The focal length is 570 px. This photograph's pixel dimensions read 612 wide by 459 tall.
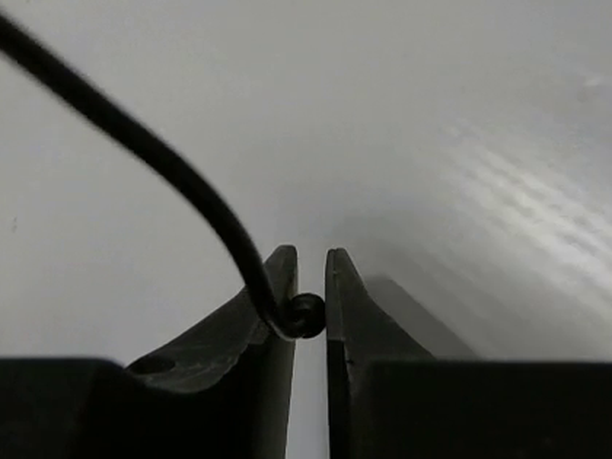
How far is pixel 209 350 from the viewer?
8.3 centimetres

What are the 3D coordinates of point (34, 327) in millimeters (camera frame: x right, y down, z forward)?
(-122, 44, 266)

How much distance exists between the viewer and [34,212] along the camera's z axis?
30.1cm

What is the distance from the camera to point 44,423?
0.03m

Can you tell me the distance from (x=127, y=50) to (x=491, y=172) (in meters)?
0.21

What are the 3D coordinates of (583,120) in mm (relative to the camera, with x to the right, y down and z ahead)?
(63, -25, 125)

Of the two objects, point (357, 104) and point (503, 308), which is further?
point (357, 104)

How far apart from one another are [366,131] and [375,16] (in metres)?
0.04

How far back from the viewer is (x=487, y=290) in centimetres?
13.1

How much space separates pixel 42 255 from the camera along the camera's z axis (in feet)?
0.92

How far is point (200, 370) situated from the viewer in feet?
0.24

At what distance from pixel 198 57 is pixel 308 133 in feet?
0.27

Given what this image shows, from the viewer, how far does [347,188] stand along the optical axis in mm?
166

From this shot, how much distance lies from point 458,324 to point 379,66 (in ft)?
0.27

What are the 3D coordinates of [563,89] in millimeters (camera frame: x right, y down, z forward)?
(61, -33, 130)

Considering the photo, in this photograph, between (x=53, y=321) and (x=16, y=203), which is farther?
(x=16, y=203)

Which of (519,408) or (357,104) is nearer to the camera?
(519,408)

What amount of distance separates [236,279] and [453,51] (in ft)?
0.32

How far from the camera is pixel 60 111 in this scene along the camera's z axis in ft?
1.03

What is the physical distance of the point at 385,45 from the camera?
17.1 cm

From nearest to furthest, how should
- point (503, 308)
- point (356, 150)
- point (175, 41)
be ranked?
point (503, 308), point (356, 150), point (175, 41)

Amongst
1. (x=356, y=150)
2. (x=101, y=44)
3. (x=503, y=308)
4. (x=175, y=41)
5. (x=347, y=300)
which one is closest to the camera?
(x=347, y=300)

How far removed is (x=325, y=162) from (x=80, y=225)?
0.14 metres
